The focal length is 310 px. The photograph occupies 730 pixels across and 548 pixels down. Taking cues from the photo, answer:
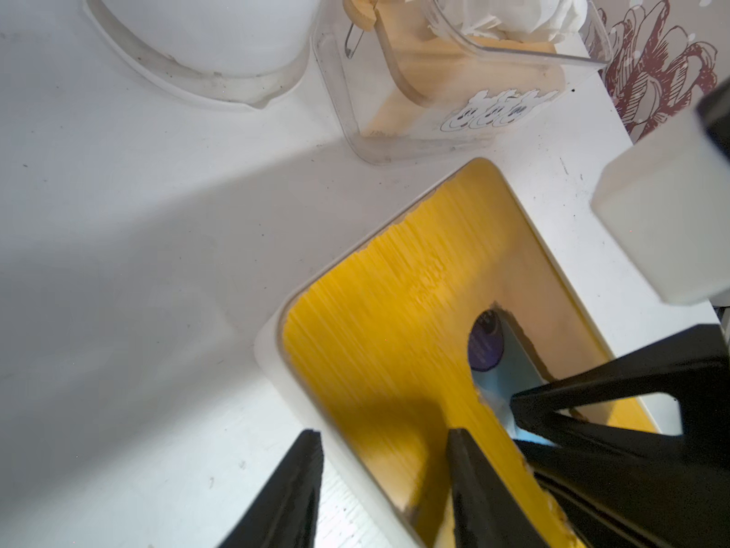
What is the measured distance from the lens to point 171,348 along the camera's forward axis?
158mm

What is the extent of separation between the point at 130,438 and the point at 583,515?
0.597 ft

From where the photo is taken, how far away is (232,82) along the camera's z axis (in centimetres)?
17.5

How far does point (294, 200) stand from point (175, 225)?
0.217 feet

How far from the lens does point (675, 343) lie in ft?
0.354

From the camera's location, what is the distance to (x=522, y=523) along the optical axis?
0.060 meters

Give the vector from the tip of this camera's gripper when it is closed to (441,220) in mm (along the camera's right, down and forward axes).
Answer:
(21, -67, 14)

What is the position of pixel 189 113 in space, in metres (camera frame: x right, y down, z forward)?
(-0.101, -0.088, 0.185)

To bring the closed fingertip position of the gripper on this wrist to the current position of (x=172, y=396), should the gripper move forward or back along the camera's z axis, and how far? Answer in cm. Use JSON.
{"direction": "forward", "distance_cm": 5.8}

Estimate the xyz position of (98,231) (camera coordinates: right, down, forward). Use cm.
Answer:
(-12.7, -1.9, 15.6)

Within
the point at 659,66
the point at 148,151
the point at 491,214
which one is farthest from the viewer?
the point at 659,66

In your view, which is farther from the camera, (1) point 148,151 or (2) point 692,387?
(1) point 148,151

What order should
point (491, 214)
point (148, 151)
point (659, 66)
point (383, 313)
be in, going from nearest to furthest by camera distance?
point (383, 313) < point (491, 214) < point (148, 151) < point (659, 66)

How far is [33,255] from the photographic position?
0.145m

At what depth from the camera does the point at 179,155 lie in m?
0.178

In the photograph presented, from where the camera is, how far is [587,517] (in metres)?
0.097

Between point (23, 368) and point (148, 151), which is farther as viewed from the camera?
point (148, 151)

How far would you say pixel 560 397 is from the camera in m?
0.127

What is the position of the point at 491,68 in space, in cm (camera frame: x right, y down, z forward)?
(6.8, -10.3, 15.8)

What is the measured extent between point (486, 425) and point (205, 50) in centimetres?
19.6

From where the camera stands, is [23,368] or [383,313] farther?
[23,368]

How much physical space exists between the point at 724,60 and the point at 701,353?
581 millimetres

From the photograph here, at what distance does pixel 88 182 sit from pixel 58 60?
63 millimetres

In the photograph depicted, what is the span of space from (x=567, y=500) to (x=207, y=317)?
0.564ft

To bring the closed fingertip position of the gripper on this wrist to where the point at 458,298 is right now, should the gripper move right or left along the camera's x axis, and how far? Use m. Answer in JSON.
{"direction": "right", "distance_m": 0.027}

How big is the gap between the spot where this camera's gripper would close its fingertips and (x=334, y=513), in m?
0.106

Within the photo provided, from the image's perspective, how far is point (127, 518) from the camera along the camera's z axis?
139 millimetres
